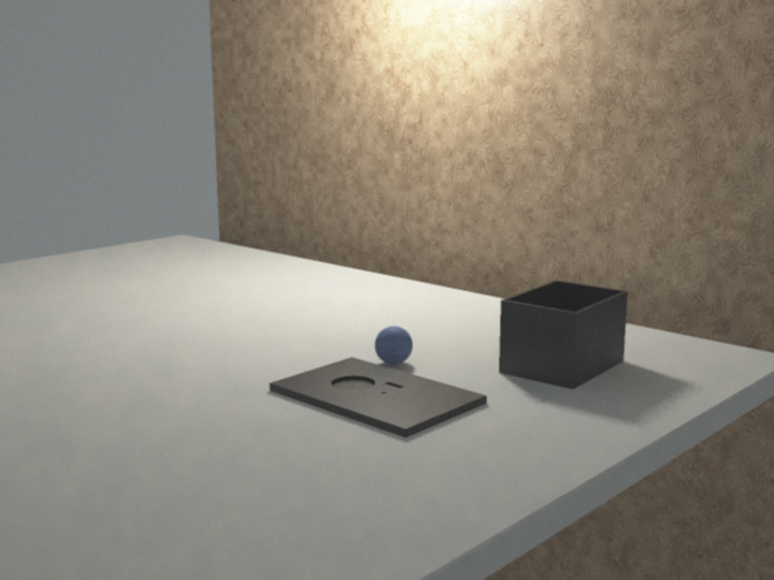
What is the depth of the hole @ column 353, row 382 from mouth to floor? About 0.005 m
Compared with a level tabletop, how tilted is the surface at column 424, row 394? About 0°
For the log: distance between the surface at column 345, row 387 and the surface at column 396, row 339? About 0.093 m
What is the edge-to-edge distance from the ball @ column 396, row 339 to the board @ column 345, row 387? About 0.014 m
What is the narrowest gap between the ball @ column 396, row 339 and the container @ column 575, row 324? About 0.097 m
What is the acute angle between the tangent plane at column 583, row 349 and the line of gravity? About 0°
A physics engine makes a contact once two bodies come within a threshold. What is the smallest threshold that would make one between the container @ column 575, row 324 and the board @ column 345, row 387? About 0.085 m
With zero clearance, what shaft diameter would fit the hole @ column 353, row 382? About 0.046 m
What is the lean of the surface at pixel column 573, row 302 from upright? About 0°
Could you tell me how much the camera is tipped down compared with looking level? About 14°
